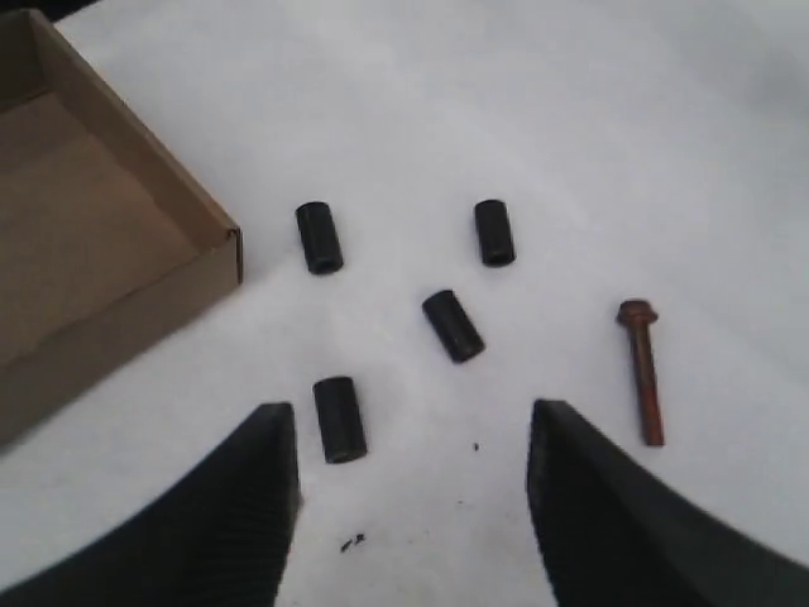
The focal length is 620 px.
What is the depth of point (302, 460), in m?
0.263
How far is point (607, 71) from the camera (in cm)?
41.1
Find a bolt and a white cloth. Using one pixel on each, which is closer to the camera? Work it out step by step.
Bolt: at (636, 315), depth ≈ 30.8 cm
White cloth: at (636, 129), depth ≈ 39.2 cm
Comparison: 30.8 < 39.2
Answer: bolt
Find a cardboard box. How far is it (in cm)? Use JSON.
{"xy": [119, 249], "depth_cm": 28.6}
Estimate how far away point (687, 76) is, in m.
0.424
